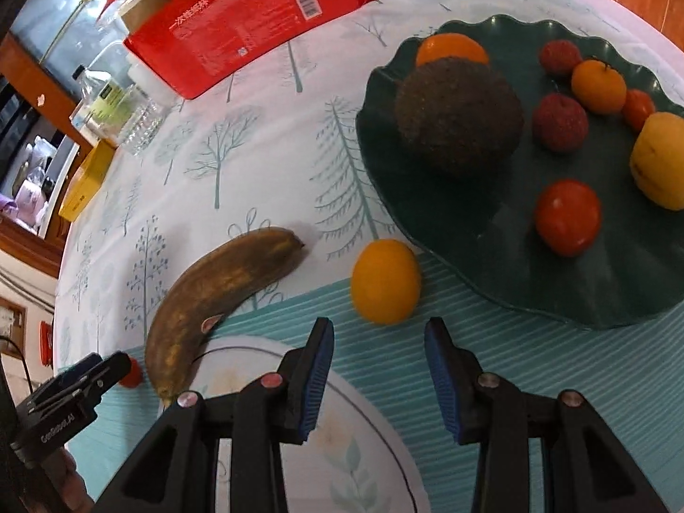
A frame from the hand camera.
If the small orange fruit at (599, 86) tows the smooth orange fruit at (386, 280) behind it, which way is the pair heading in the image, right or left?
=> Right.
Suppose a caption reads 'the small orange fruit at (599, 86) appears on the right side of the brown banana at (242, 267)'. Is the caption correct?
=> Yes.
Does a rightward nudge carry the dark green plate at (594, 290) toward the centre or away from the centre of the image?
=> Away from the centre.
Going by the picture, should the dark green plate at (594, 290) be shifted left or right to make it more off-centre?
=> Right.
